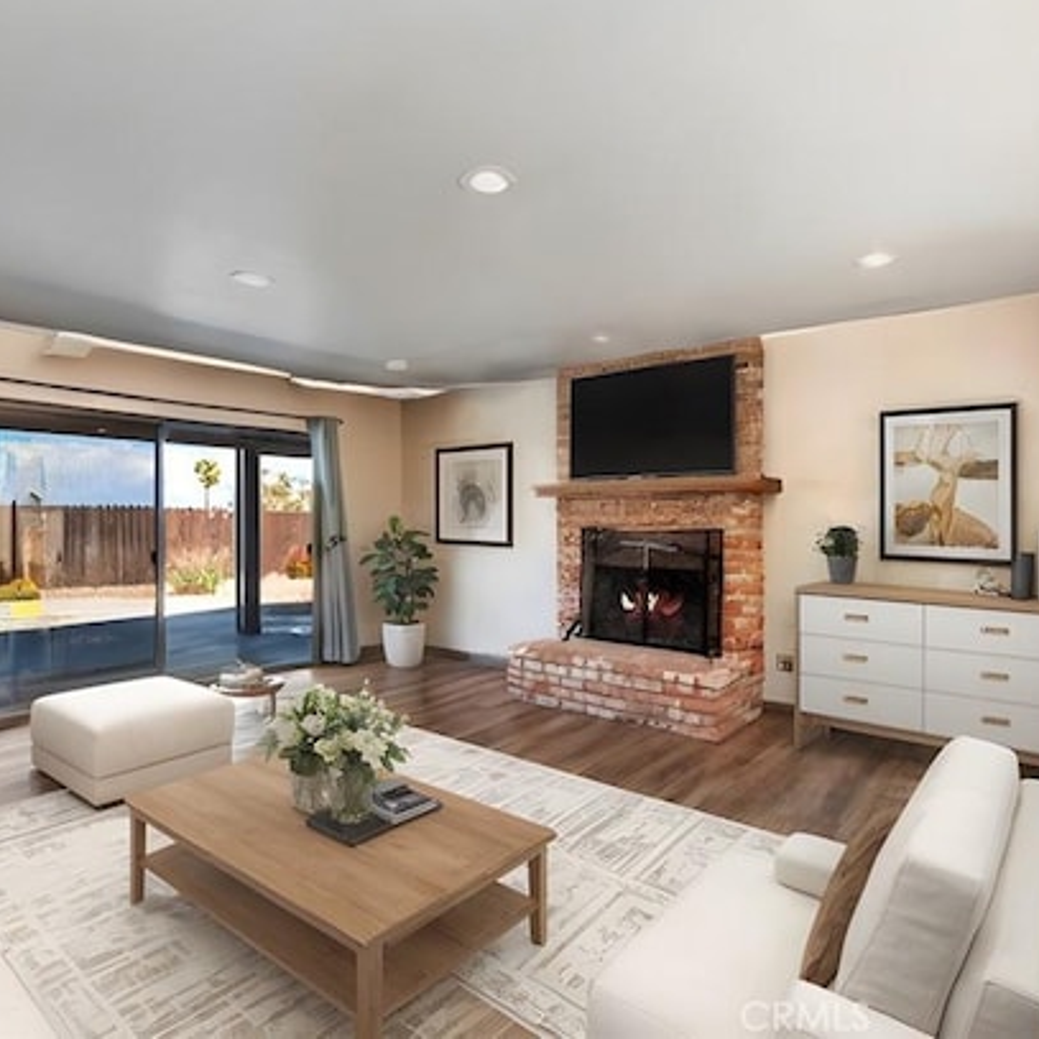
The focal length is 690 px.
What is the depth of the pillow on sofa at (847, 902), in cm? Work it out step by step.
Edge pixels: (884, 802), (812, 984)
Actual size ≈ 40.7 cm
Apparent size = √((884 − 812)² + (984 − 802)²) = 196 px
Distance = focal length × actual size ÷ apparent size = 690 × 40.7 ÷ 196 = 143.3 cm
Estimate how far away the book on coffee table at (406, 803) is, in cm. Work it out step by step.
Edge pixels: (372, 803), (440, 803)
Actual size ≈ 22.8 cm
Apparent size = 440 − 372 = 68 px
Distance = focal length × actual size ÷ apparent size = 690 × 22.8 ÷ 68 = 231.4 cm
